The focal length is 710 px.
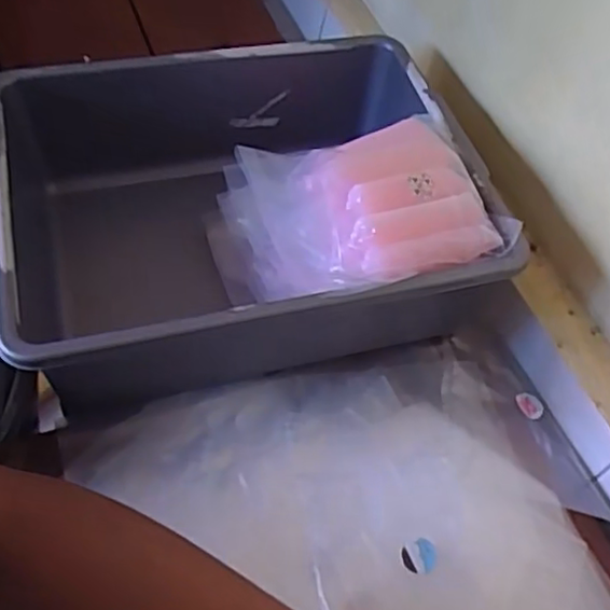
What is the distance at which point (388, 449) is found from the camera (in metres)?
0.550

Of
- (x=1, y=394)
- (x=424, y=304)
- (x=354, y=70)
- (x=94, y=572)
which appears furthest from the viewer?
(x=354, y=70)

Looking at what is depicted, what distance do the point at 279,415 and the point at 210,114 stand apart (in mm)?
307

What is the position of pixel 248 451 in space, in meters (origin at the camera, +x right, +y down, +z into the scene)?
(-0.043, 0.112, 0.550)

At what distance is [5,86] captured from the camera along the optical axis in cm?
60.7

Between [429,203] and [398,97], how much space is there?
187 millimetres

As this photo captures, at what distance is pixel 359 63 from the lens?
67.7 cm

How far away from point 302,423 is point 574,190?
289 millimetres

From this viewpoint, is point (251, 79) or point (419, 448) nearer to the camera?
point (419, 448)

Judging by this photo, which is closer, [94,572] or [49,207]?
[94,572]

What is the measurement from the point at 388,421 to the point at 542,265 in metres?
0.197

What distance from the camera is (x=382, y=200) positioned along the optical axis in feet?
1.737

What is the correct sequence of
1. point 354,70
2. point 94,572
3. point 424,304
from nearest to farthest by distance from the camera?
point 94,572 < point 424,304 < point 354,70

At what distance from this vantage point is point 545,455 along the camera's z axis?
581mm

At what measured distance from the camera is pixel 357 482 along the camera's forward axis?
53.5 centimetres

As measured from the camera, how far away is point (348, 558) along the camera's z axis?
50.3 cm

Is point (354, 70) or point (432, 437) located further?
point (354, 70)

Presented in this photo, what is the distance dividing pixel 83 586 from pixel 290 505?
20.4cm

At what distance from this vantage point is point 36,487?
0.373 meters

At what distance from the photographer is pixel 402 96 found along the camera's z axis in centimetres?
67.3

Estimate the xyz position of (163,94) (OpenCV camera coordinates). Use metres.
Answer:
(-0.132, -0.197, 0.660)

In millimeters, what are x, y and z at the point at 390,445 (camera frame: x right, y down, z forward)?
(66, 108, 552)

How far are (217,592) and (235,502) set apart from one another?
0.579ft
